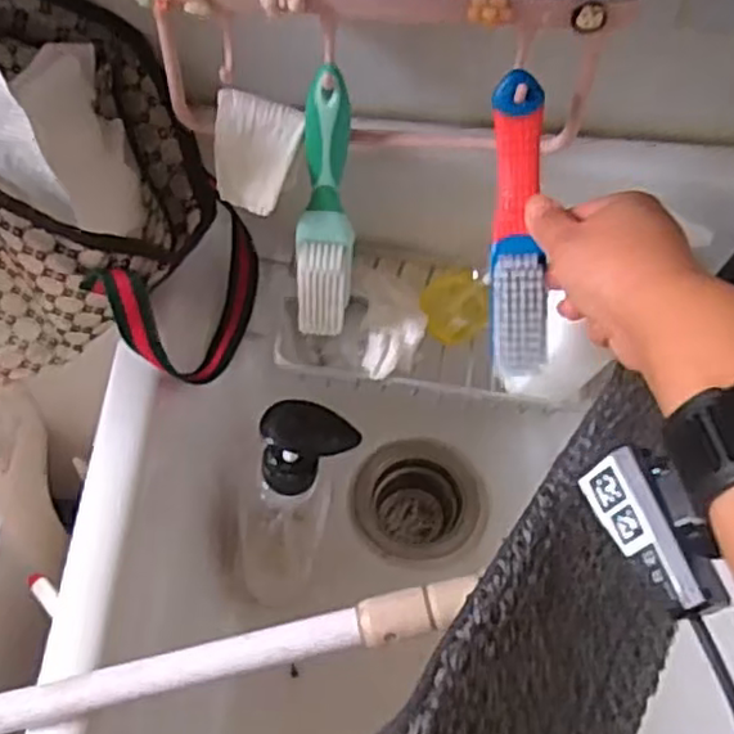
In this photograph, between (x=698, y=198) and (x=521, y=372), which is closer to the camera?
(x=521, y=372)

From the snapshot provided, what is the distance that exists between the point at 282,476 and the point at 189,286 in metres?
0.150

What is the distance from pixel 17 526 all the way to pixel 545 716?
72.5 centimetres

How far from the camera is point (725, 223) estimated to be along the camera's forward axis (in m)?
0.556

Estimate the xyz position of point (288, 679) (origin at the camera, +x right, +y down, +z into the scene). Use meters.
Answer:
(-0.062, 0.246, 0.647)

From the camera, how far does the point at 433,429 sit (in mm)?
737

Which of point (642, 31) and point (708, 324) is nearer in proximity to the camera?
point (708, 324)

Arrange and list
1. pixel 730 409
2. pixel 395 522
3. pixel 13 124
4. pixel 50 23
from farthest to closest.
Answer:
pixel 395 522, pixel 50 23, pixel 13 124, pixel 730 409

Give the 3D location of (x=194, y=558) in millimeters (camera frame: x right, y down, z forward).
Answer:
(-112, 125, 535)

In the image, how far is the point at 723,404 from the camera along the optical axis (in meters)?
0.284

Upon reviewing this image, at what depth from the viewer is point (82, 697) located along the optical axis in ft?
1.317

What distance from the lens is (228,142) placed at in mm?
460

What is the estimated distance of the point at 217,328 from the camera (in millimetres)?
565

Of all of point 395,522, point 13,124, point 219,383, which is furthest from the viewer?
point 395,522

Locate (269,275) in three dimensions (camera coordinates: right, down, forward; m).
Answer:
(-0.067, -0.063, 0.566)

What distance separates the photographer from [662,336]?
0.310 metres

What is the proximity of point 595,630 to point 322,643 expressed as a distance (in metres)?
0.129

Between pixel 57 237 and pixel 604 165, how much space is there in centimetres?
37.0

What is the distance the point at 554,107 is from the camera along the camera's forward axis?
470mm

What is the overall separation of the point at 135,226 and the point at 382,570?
34.5cm

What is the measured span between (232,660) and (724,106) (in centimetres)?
45.1

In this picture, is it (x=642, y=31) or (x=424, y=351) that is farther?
(x=424, y=351)

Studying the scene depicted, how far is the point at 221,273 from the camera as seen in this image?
0.568 metres
